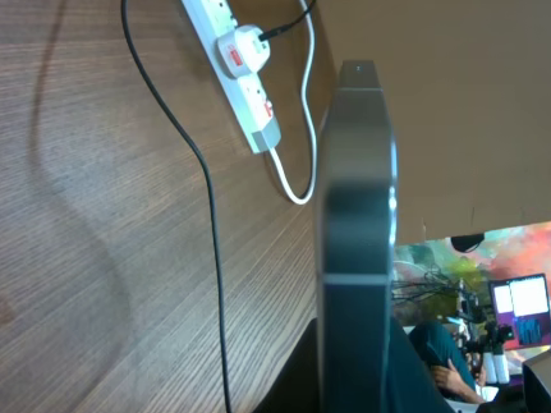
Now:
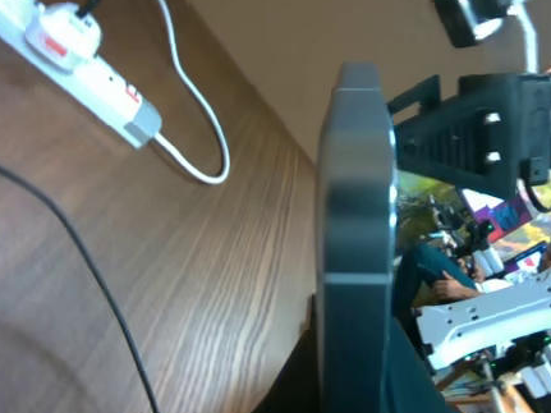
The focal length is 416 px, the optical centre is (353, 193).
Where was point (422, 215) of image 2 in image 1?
[446, 295]
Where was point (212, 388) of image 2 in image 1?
[238, 383]
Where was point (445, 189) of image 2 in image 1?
[477, 279]
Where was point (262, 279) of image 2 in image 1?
[304, 302]
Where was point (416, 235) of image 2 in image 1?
[433, 313]
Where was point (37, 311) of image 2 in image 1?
[149, 261]
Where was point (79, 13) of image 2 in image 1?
[261, 37]
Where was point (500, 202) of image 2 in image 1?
[526, 314]
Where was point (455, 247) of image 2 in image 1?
[468, 340]
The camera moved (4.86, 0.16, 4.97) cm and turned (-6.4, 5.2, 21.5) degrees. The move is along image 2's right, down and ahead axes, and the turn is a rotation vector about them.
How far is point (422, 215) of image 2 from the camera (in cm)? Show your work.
Match in image 1: (446, 295)
Lens distortion: small
Corrected for the turn = (446, 295) rotated by (6.4, -5.2, -21.5) degrees = (428, 214)
Parallax in x = 428 - 422 = 6 px, too small to triangulate
Estimated depth ≈ 240.2 cm
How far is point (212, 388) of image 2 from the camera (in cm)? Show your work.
Match in image 1: (238, 383)
Lens distortion: small
Corrected for the turn = (238, 383) rotated by (6.4, -5.2, -21.5) degrees = (272, 368)
Parallax in x = 272 - 212 = 60 px
Pixels from centre = 272 - 353 = -81 px
Depth = (focal length · move right - pixels from centre · move ahead) / parallax = (416 · 4.86 - (-81) · 4.97) / 60 = (2021.76 - (-402.57)) / 60 = 2424.33 / 60 = 40.4 cm
